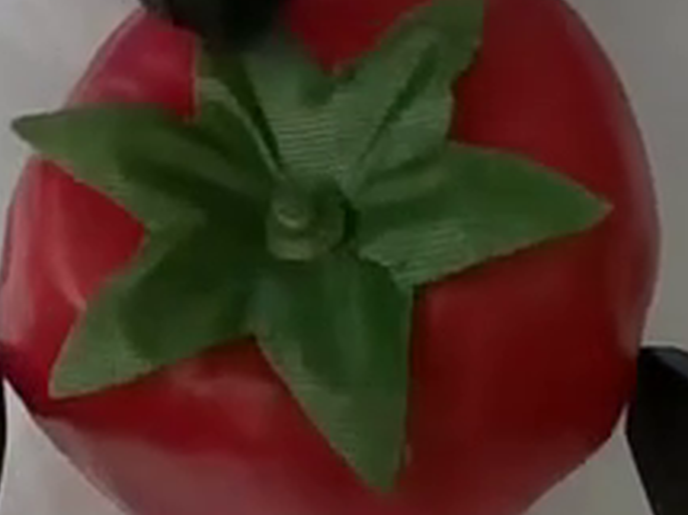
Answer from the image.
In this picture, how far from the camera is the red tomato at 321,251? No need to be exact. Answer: 9 centimeters
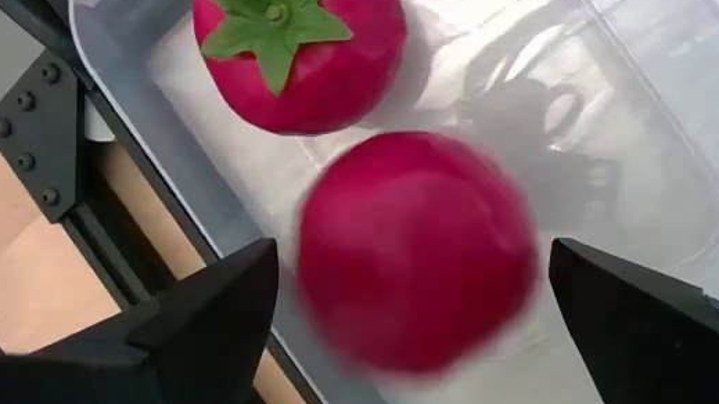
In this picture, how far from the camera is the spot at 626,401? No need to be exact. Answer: 8 centimeters
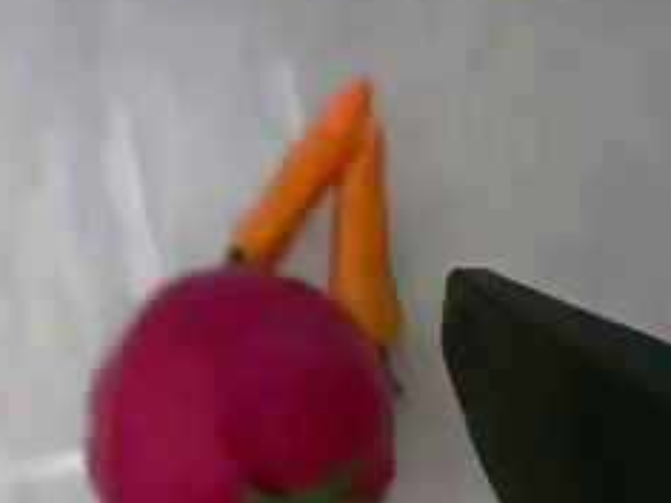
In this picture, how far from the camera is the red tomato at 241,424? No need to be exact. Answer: 18 centimeters
